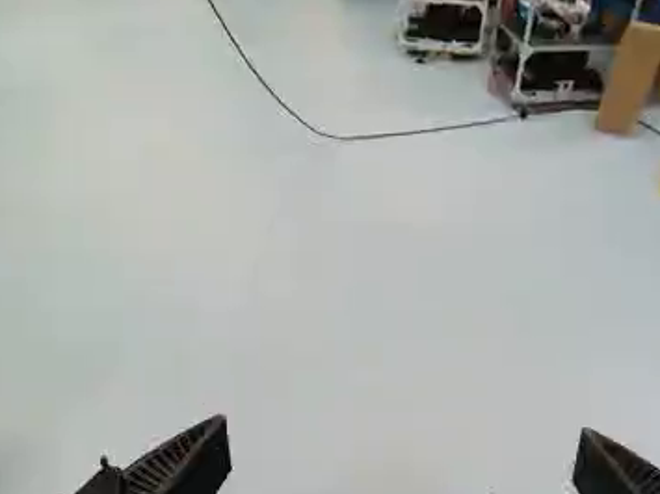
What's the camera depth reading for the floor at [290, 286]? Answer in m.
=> 1.48 m
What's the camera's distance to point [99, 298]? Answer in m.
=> 1.51 m
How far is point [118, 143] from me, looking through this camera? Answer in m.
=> 2.37 m
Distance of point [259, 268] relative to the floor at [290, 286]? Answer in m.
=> 0.15 m
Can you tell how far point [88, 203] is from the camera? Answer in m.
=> 1.97 m
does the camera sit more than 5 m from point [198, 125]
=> no
